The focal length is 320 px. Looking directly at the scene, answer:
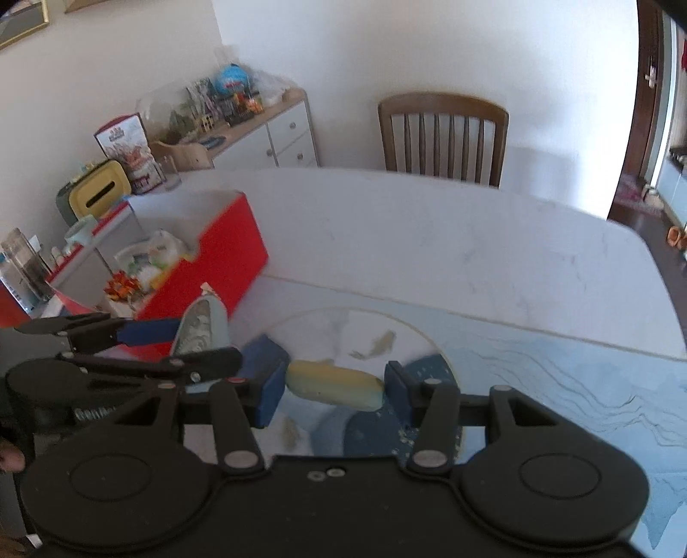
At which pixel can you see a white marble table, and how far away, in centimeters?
(430, 232), 43.4 centimeters

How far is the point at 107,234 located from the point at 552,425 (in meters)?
0.589

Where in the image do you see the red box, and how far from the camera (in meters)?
(232, 262), 0.368 meters

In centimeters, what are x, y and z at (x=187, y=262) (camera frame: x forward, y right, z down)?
(30.0, -15.1, -3.0)

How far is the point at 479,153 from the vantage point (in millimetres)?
986

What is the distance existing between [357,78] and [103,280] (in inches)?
42.82

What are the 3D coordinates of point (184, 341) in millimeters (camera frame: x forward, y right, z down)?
(210, -109, 35)

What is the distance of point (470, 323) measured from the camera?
32.1 cm

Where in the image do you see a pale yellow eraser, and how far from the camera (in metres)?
(335,384), 0.136 metres

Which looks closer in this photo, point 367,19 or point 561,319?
point 561,319

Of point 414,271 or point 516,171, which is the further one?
point 516,171

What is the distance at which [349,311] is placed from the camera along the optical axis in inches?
14.15

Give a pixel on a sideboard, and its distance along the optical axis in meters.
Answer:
(275, 133), 1.015 meters

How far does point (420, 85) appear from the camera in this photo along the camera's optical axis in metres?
0.956

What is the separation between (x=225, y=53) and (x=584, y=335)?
59.90 inches

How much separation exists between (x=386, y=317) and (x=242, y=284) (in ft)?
0.602

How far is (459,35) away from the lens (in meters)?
0.755

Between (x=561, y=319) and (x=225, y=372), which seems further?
(x=561, y=319)

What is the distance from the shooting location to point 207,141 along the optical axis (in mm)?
873

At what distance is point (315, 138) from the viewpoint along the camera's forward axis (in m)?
1.276

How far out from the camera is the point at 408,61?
901 mm

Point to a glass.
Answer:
[26,271]

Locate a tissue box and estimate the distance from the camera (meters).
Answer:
(99, 191), 0.620 meters
